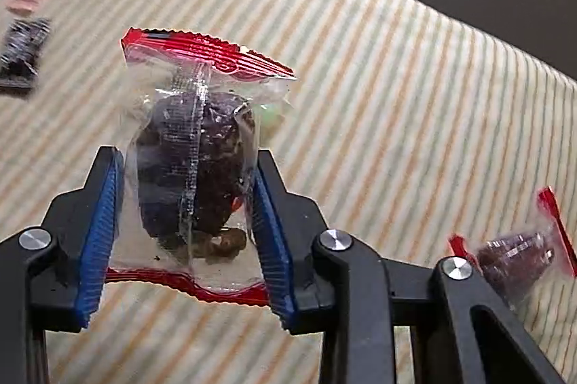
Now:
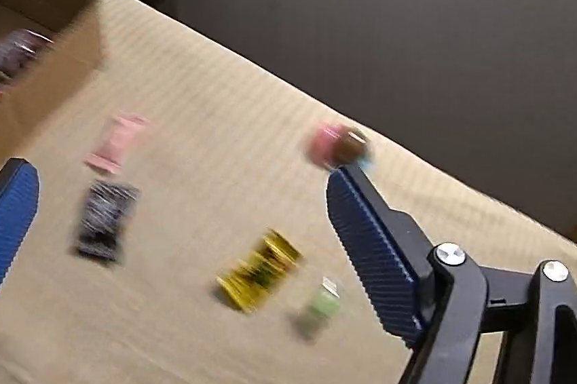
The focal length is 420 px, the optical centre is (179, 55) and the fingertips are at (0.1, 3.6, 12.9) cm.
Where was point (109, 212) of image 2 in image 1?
[24, 42]
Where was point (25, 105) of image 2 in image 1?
out of view
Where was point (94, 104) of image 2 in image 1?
out of view
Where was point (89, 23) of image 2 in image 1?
out of view
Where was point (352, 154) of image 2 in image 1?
out of view
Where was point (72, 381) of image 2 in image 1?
out of view
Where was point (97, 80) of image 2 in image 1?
out of view
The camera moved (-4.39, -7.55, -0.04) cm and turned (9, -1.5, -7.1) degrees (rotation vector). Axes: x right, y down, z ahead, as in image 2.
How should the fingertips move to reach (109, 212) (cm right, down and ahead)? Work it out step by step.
In image 1: (24, 42)
Lens distortion: too large to triangulate
Depth by eye: about 23.6 cm
Right of the camera: about -4.2 cm
Down from the camera: about 9.4 cm
From the fingertips = (right, down, depth) - fingertips = (-4.2, 9.4, 23.6) - (0.1, 3.6, 12.9) = (-4.3, 5.8, 10.7) cm
Between the fingers? no
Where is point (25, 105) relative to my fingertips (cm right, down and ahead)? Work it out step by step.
In image 1: out of view, so can't triangulate
Depth by eye: about 25.1 cm
Right of the camera: about -9.8 cm
Down from the camera: about 3.1 cm
From the fingertips = (right, down, depth) - fingertips = (-9.8, 3.1, 25.1) - (0.1, 3.6, 12.9) = (-9.9, -0.5, 12.2) cm
Between the fingers? no
